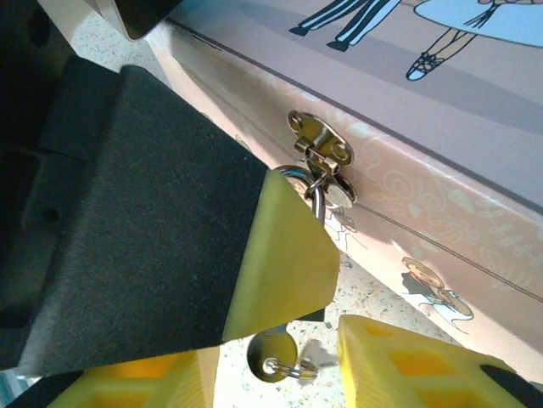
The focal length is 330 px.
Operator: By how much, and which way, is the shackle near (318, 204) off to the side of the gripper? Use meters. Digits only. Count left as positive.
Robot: -0.012
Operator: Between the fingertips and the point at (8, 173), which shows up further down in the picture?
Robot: the fingertips
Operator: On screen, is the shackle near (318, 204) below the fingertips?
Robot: no
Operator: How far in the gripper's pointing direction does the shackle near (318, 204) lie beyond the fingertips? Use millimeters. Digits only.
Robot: 23
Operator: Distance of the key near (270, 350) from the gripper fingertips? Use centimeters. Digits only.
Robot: 0.6
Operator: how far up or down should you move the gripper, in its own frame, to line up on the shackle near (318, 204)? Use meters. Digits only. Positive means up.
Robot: 0.028
